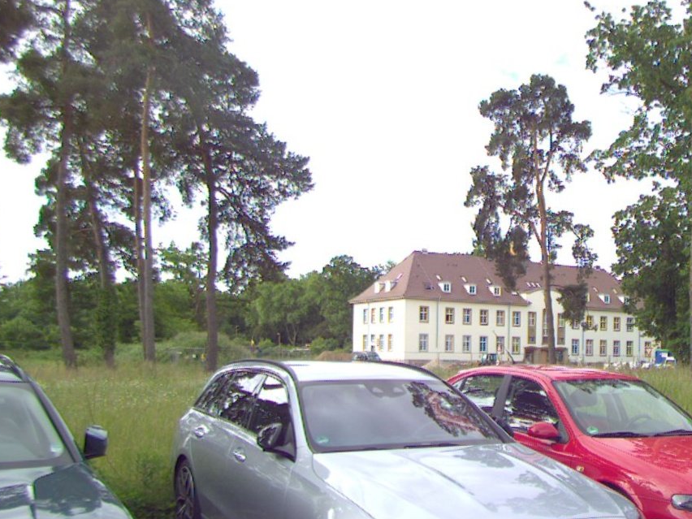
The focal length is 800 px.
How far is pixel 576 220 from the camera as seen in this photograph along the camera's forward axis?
5745 cm

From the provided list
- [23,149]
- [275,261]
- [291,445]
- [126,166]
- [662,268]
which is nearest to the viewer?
[291,445]

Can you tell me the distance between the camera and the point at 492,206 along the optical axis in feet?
195

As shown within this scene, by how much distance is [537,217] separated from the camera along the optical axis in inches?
2272

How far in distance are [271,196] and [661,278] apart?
129 feet

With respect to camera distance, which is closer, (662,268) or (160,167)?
(160,167)

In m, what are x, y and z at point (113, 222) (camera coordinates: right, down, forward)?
(-14.62, -2.14, 53.96)

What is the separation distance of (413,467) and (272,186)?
157 feet

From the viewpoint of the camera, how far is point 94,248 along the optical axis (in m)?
51.0

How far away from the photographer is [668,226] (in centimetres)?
7255

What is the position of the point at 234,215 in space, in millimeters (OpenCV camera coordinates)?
(-6769, -2542, 51756)

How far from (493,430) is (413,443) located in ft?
2.91

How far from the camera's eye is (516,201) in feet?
199

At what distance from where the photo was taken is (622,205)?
246 feet

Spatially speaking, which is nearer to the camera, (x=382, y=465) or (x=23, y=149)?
(x=382, y=465)

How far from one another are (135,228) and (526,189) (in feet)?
96.2

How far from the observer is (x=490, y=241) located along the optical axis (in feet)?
192

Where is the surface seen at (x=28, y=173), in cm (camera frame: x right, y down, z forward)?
(-1866, -473, 5147)

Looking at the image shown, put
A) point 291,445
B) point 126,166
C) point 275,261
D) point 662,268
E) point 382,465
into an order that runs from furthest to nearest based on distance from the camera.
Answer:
point 662,268 > point 275,261 > point 126,166 > point 291,445 > point 382,465

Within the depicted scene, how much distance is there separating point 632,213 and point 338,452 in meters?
75.2

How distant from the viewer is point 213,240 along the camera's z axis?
48893 mm

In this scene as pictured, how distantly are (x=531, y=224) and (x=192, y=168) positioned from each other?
24721mm

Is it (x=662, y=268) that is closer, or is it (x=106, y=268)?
(x=106, y=268)
